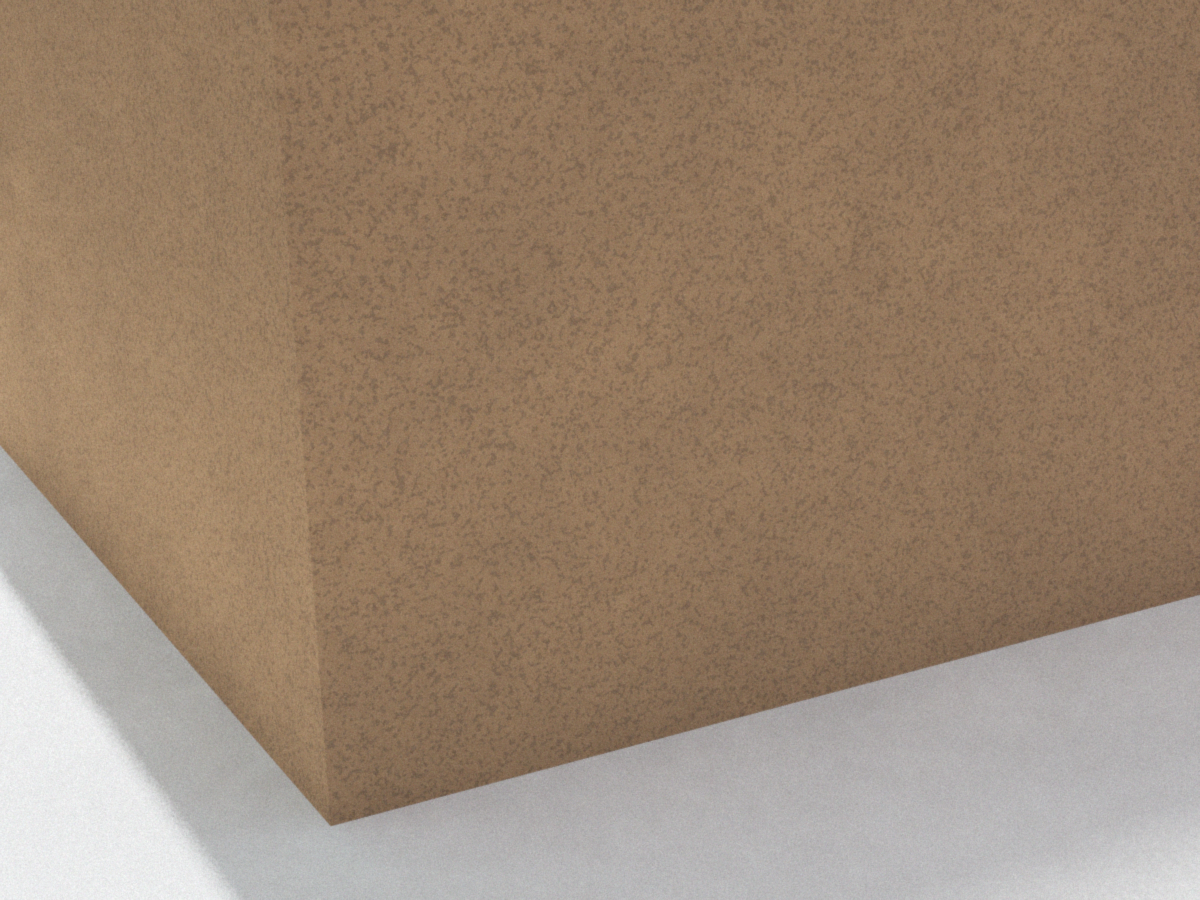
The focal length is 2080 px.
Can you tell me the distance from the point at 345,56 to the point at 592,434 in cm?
12.5

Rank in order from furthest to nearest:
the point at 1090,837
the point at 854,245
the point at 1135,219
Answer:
1. the point at 1135,219
2. the point at 854,245
3. the point at 1090,837

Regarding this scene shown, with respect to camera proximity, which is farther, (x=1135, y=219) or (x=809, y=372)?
(x=1135, y=219)

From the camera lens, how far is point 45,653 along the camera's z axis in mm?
670

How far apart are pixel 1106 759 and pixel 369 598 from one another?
211 millimetres

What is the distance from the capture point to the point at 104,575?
2.408ft

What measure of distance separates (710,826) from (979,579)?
0.14 meters

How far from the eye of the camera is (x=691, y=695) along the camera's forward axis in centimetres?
60.2

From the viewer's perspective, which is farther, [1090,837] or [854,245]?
[854,245]

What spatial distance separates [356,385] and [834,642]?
180 mm

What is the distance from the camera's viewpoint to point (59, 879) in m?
0.53

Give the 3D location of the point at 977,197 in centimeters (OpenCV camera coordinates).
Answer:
(11.0, -7.3, 60.3)

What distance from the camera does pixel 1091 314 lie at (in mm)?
636

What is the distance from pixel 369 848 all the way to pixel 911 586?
7.42 inches

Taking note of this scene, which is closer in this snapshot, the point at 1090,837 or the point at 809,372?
the point at 1090,837

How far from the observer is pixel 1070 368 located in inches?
25.13

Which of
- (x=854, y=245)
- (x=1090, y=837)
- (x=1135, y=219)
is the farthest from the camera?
(x=1135, y=219)

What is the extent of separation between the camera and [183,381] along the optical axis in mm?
610

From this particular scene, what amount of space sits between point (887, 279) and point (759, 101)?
0.230 feet

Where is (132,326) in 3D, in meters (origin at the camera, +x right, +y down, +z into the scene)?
(-0.147, -0.039, 0.651)

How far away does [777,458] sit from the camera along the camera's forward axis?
1.950ft

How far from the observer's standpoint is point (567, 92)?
0.53 m

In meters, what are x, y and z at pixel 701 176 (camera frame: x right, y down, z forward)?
(0.027, -0.073, 0.557)
